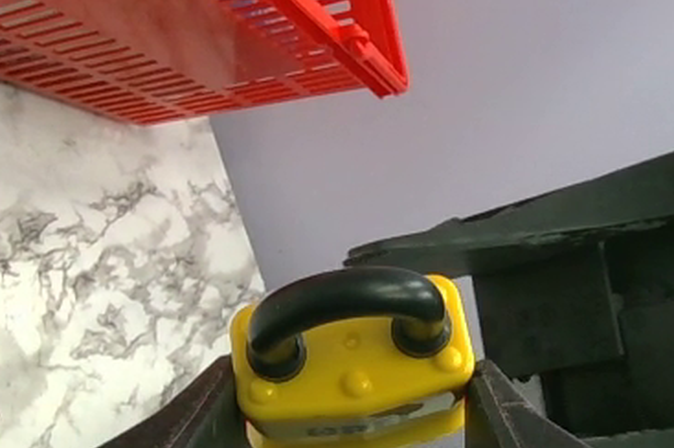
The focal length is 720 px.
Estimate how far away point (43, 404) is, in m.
0.46
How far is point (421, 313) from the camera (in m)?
0.12
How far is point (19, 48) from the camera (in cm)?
42.4
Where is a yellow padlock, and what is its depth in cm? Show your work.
Location: (353, 358)
Edges: (237, 390), (468, 338)
Apparent size = sqrt((468 - 237)**2 + (390 - 338)**2) = 237 px
Physical size ~ 4.2 cm
Distance = focal length * physical size / apparent size = 720 * 4.2 / 237 = 12.8 cm
